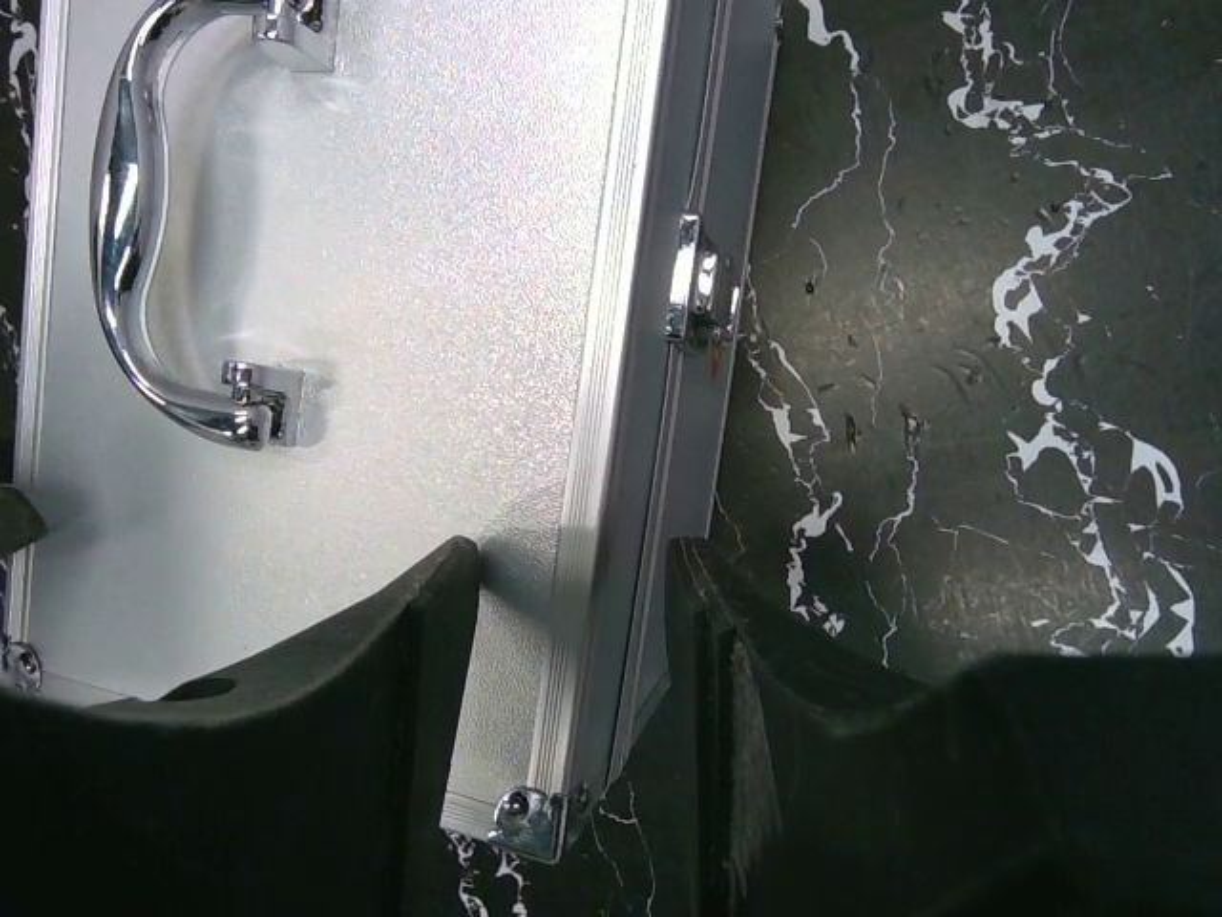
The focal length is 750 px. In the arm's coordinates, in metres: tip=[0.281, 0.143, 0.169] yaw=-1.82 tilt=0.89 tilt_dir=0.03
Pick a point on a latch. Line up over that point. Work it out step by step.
Latch: pixel (692, 306)
Spot straight below the gripper: (571, 550)
Offset right in the image: about 0.020 m
Offset up in the image: about 0.051 m
Image right, in the arm's axes = (cos(yaw), sin(yaw)) = (cos(-1.82), sin(-1.82)) = (-0.247, -0.969)
Image up, in the arm's axes = (-sin(yaw), cos(yaw)) = (0.969, -0.247)
Move = offset right * image right + offset up * image up = 0.020 * (-0.247, -0.969) + 0.051 * (0.969, -0.247) = (0.044, -0.032) m
Goal = tip + move = (0.281, 0.143) + (0.044, -0.032) = (0.325, 0.111) m
Length of the move = sqrt(0.044^2 + (-0.032)^2) = 0.054 m
Lined up to begin with (within 0.02 m)? 0.054 >= 0.02, so no
